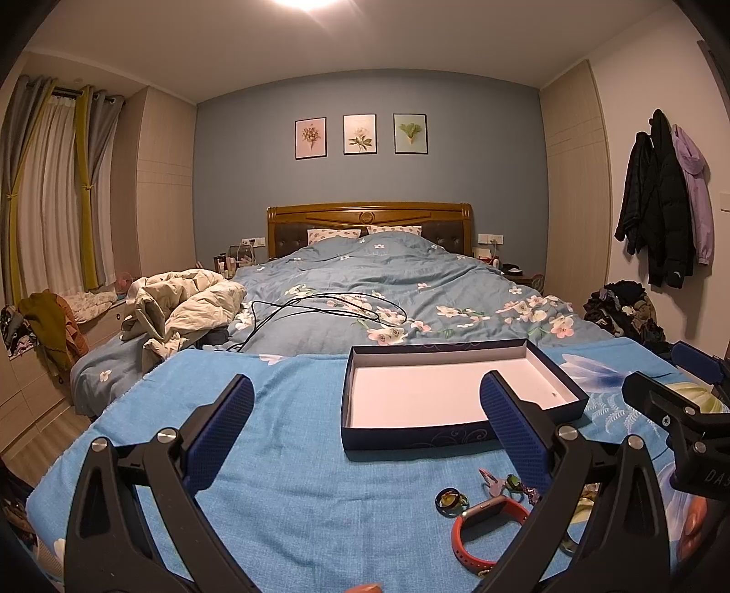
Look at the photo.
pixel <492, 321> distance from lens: 0.84 m
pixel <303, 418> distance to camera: 0.31 m
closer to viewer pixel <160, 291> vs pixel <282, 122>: Pixel <160, 291>
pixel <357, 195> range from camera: 2.39 m
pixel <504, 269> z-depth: 2.35 m
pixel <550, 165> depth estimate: 2.07 m
